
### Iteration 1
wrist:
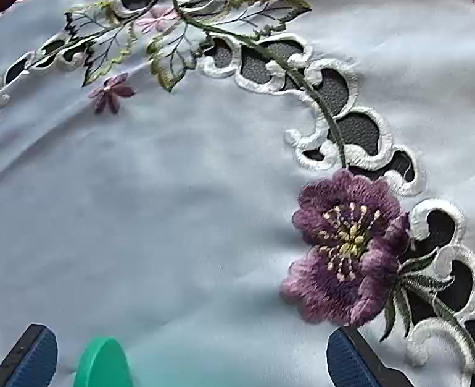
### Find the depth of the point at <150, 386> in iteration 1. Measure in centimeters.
about 14 cm

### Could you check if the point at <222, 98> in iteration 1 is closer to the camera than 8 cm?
no


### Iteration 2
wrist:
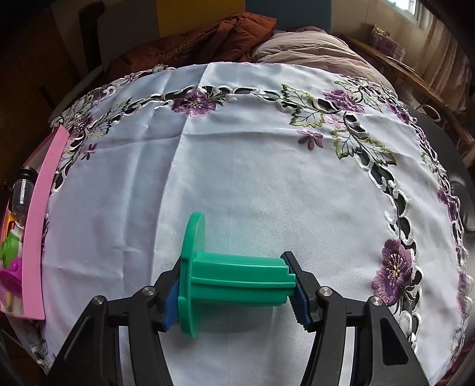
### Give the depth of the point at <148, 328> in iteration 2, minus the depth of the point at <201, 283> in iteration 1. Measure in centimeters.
-10 cm

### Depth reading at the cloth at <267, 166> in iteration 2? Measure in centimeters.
about 15 cm

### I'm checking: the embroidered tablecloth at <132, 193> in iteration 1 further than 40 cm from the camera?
no

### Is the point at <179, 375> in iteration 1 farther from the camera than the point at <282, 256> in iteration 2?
yes

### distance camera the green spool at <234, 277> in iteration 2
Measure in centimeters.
about 9 cm

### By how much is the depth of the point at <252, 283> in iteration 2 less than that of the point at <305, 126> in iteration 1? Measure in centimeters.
8 cm

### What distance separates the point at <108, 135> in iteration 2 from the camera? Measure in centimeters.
about 18 cm

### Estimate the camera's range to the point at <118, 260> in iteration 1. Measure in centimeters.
about 17 cm

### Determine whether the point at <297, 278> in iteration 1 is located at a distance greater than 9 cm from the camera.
yes

